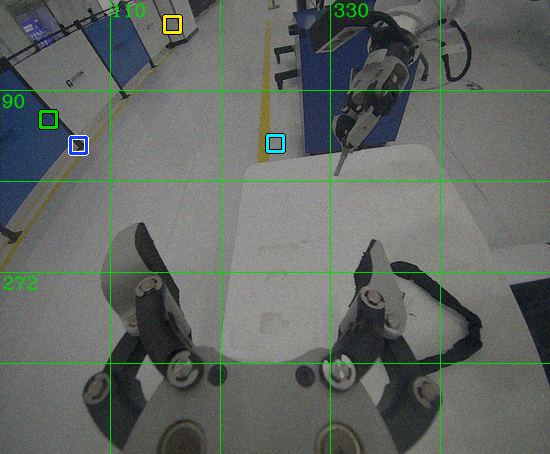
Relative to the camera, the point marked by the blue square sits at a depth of 2.57 meters.
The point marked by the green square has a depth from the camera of 2.19 meters.
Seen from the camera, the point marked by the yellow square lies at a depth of 4.30 meters.
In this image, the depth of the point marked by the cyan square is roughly 1.76 meters.
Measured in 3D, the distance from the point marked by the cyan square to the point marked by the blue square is 2.71 meters.
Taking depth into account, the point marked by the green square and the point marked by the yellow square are 3.98 meters apart.
